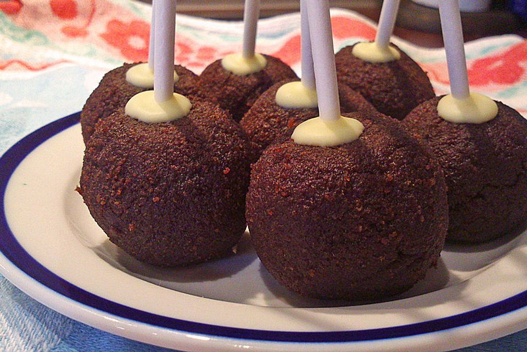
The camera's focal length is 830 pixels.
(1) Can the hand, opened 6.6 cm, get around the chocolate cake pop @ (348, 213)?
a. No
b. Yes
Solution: b.
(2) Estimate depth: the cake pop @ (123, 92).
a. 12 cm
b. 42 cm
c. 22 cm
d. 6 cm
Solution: c.
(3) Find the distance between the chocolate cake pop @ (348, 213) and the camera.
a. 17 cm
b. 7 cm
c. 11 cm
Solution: a.
